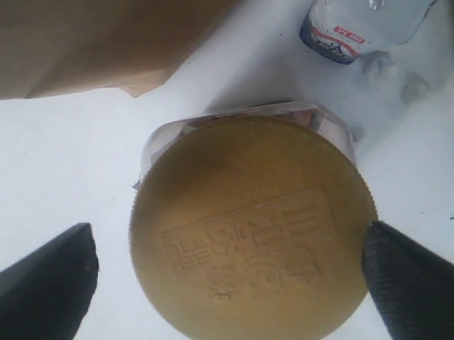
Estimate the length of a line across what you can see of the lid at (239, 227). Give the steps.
Actual size ~ 7.9 cm
Endpoints: (130, 227), (367, 227)
Size in the image = 367 - 130 = 237 px
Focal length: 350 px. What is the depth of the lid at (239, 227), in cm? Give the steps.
Depth = focal length * actual size / size in the image = 350 * 7.9 / 237 = 11.7 cm
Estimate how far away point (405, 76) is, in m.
0.26
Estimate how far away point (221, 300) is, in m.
0.12
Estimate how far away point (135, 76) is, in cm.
20.1
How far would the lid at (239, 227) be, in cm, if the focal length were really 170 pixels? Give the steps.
Depth = focal length * actual size / size in the image = 170 * 7.9 / 237 = 5.7 cm
